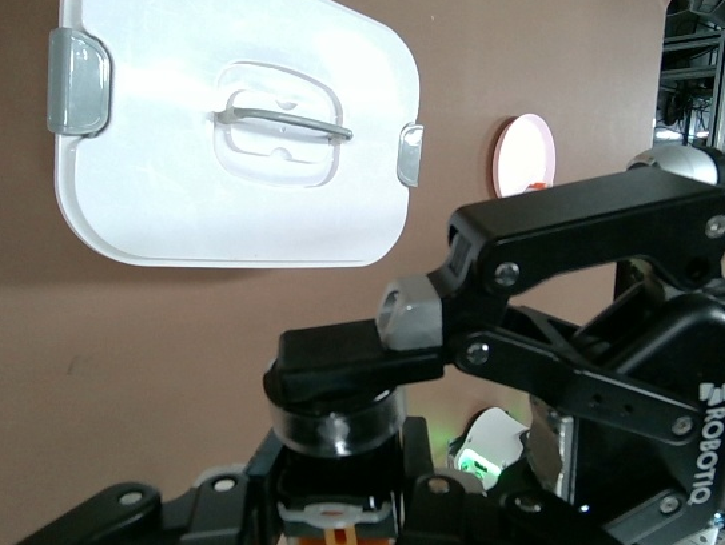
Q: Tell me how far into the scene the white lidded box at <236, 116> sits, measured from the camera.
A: The camera is 0.395 meters from the white lidded box at <236, 116>.
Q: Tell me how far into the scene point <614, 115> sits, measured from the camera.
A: The camera is 1.154 meters from point <614, 115>.
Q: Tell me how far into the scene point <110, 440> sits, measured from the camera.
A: The camera is 0.540 meters from point <110, 440>.
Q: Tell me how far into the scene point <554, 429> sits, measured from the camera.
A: The camera is 0.146 meters from point <554, 429>.
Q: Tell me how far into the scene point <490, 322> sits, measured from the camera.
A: The camera is 0.130 meters from point <490, 322>.
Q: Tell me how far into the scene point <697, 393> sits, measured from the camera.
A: The camera is 0.147 meters from point <697, 393>.
